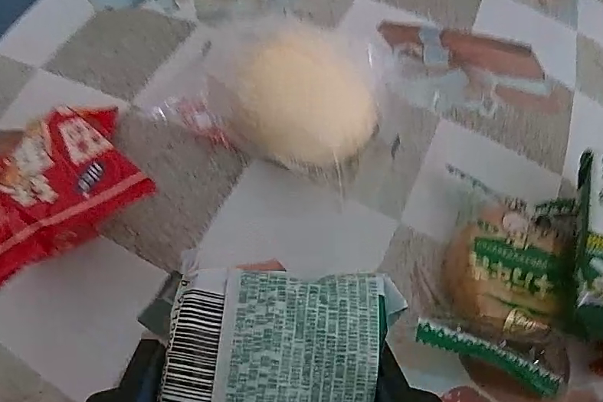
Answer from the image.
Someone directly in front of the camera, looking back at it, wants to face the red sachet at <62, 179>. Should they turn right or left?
Right
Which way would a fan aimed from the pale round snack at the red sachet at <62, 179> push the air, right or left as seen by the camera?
Left
